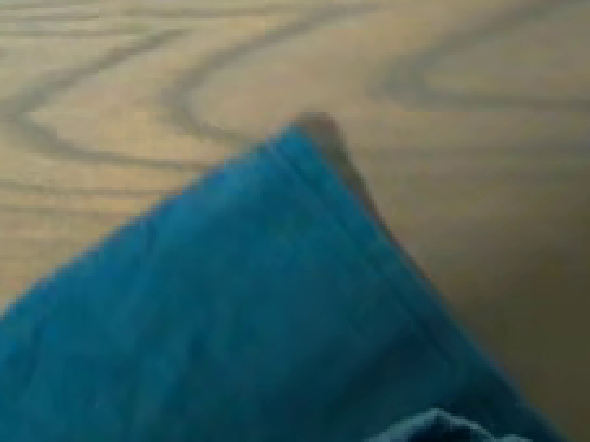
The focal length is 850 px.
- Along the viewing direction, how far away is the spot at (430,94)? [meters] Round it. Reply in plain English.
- I'd say 0.36 metres.
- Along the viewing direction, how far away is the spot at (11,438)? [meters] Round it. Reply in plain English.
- I'd say 0.36 metres.
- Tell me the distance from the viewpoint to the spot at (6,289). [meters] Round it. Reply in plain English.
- Somewhere near 0.39 metres.
